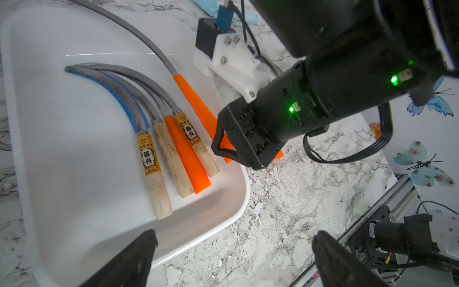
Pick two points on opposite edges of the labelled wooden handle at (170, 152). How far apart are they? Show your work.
Actual span ≈ 12.7 cm
Edges: (158, 122), (188, 195)
Span in pixels = √((188 - 158)² + (195 - 122)²) = 79 px
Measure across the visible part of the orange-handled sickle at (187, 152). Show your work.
Actual span ≈ 13.7 cm
Edges: (173, 118), (203, 189)
Span in pixels = √((203 - 173)² + (189 - 118)²) = 77 px
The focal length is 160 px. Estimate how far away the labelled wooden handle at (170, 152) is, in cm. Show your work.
Distance = focal length · actual span / span in pixels = 160 · 12.7 / 79 = 25.7 cm
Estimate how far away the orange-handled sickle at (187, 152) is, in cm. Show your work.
Distance = focal length · actual span / span in pixels = 160 · 13.7 / 77 = 28.5 cm
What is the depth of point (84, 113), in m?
0.259
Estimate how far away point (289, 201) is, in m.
0.360
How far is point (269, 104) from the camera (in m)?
0.133
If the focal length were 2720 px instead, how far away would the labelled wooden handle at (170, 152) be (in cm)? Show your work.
Distance = focal length · actual span / span in pixels = 2720 · 12.7 / 79 = 437.3 cm
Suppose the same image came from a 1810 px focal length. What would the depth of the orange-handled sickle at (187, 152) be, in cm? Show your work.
Distance = focal length · actual span / span in pixels = 1810 · 13.7 / 77 = 322.0 cm
